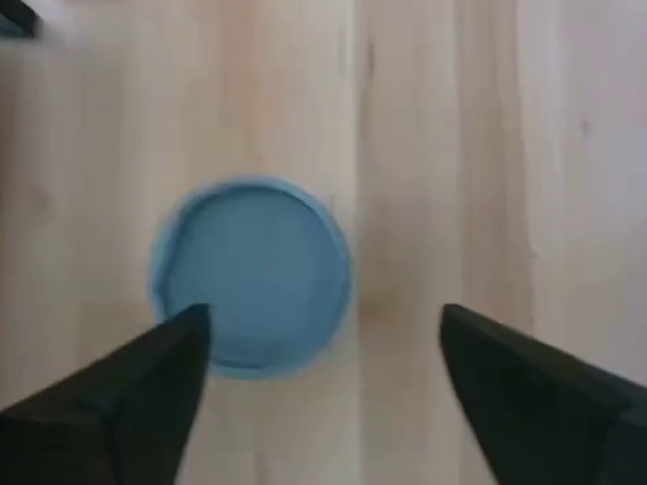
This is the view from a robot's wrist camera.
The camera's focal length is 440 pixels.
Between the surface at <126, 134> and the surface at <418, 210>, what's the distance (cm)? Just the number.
14.2
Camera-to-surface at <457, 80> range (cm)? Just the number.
20.6
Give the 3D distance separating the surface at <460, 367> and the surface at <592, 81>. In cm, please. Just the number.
17.7
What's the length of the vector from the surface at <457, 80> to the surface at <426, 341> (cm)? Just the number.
12.2
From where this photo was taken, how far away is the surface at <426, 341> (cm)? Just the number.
20.9
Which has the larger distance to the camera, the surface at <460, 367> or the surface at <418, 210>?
surface at <418, 210>
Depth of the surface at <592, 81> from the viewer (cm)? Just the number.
21.0
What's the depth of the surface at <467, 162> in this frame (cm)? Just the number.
20.8
